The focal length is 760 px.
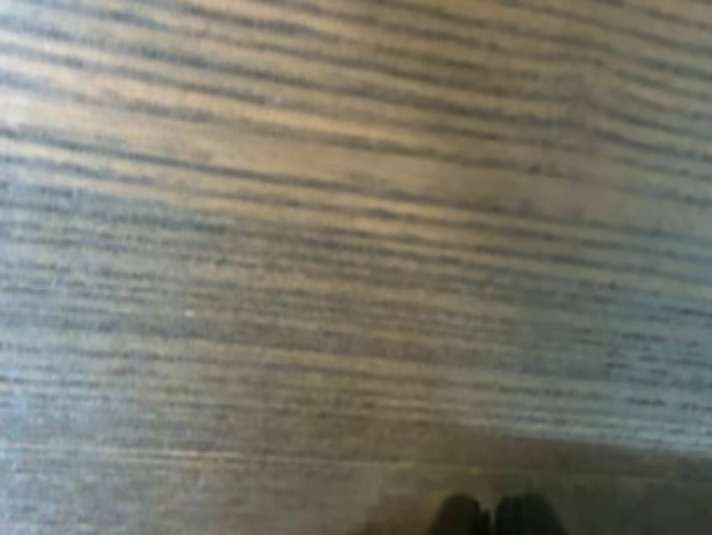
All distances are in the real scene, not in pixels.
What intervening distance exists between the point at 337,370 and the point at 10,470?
44mm

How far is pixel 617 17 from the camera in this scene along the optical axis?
0.315ft

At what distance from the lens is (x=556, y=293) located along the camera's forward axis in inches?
4.21

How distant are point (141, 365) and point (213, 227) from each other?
21 millimetres

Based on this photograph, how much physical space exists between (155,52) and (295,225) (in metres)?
0.03

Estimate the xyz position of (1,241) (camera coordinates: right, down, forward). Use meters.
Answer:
(-0.042, -0.003, 0.101)

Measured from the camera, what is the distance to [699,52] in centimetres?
9.8

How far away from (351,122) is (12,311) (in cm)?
4.8

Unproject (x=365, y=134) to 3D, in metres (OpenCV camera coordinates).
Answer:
(0.002, -0.017, 0.099)

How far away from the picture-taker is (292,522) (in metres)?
0.12

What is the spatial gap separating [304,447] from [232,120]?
1.83 inches

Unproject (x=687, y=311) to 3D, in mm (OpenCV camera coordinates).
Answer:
(51, 7, 109)

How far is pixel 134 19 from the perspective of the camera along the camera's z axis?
0.308 ft

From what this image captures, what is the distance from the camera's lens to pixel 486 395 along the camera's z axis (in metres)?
0.11

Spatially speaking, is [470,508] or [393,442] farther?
[393,442]

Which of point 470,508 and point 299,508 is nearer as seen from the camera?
point 470,508

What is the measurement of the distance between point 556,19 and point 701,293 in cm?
4.7

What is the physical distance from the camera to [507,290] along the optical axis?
0.349ft

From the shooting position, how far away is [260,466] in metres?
0.11

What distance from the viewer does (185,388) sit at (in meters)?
0.11
